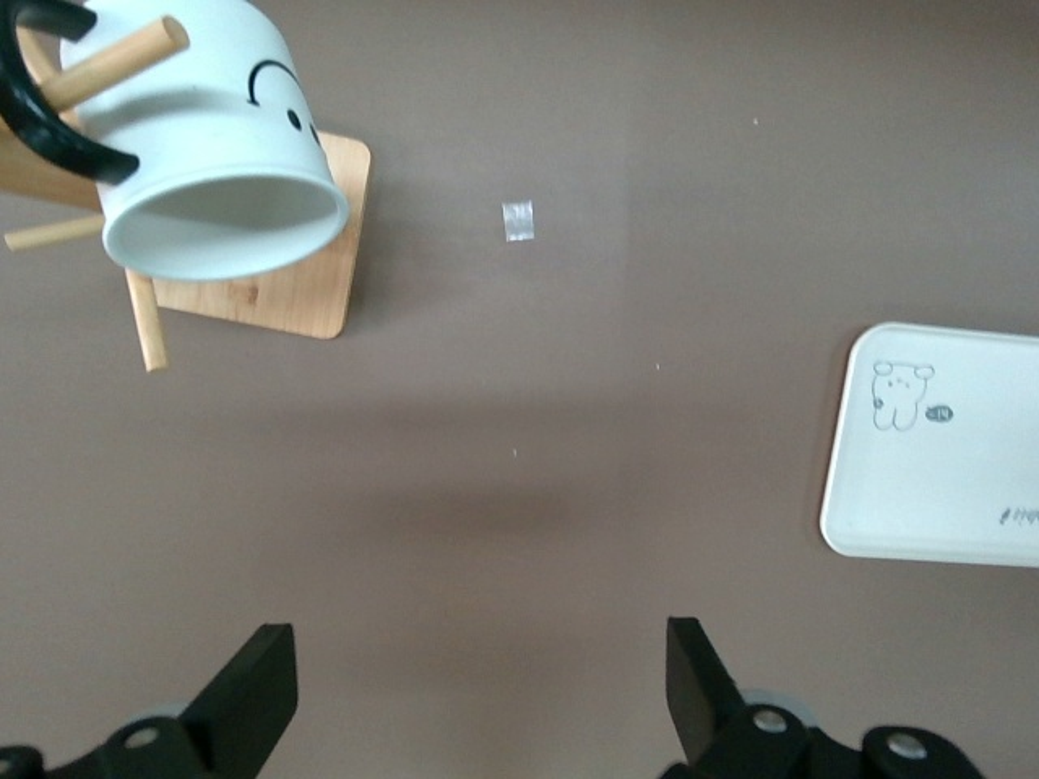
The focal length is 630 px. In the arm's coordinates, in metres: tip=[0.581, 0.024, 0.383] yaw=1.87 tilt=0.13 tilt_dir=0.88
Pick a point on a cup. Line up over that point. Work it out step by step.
Cup: at (210, 148)
Going straight down, the gripper lands at: (481, 383)
Gap right in the image ≈ -0.094 m
Gap up in the image ≈ 0.140 m
Image right, in the arm's axes = (cos(yaw), sin(yaw)) = (cos(1.87), sin(1.87)) = (-0.295, 0.956)
Image up, in the arm's axes = (-sin(yaw), cos(yaw)) = (-0.956, -0.295)
Move = gap right · image right + gap up · image up = -0.094 · (-0.295, 0.956) + 0.140 · (-0.956, -0.295) = (-0.106, -0.131) m
New position = tip + move = (0.581, 0.024) + (-0.106, -0.131) = (0.475, -0.107) m
Length of the move = √((-0.106)² + (-0.131)²) = 0.169 m
Lined up to begin with (within 0.02 m)? 0.169 ≥ 0.02, so no
